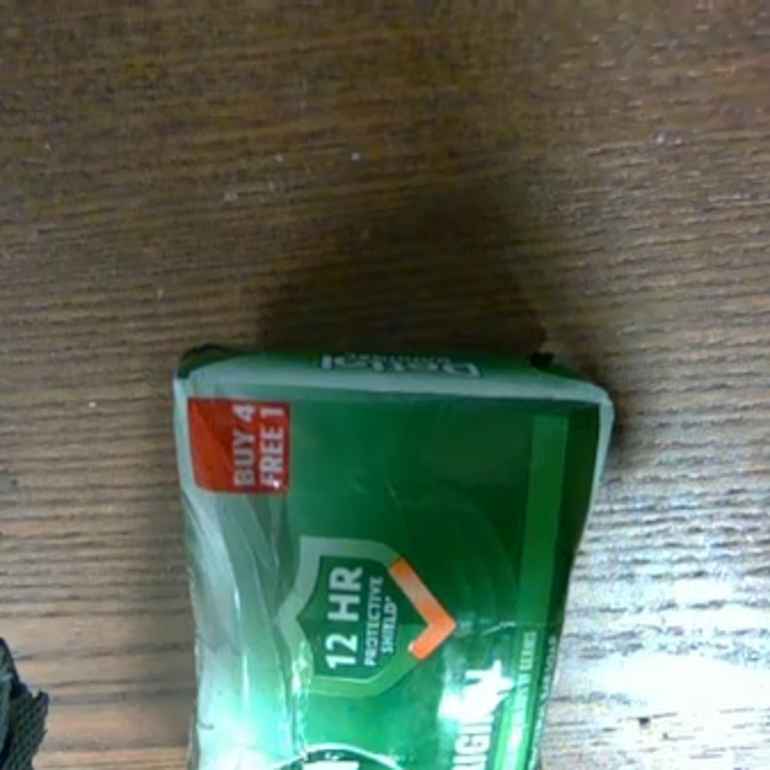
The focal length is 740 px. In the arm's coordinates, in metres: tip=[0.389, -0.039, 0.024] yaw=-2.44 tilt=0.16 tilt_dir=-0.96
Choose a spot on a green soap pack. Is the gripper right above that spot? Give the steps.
Green soap pack: pixel (391, 471)
Spot straight below the gripper: (370, 681)
Offset right in the picture ≈ 0.003 m
Offset up in the picture ≈ 0.028 m
Picture right, in the arm's axes = (cos(yaw), sin(yaw)) = (cos(-2.44), sin(-2.44)) = (-0.764, -0.645)
Picture up, in the arm's axes = (-sin(yaw), cos(yaw)) = (0.645, -0.764)
Move = offset right × picture right + offset up × picture up = 0.003 × (-0.764, -0.645) + 0.028 × (0.645, -0.764) = (0.016, -0.023) m
Goal = tip + move = (0.389, -0.039) + (0.016, -0.023) = (0.405, -0.062) m
Length of the move = √(0.016² + (-0.023)²) = 0.028 m
Lined up (within 0.02 m)? 0.028 ≥ 0.02, so no
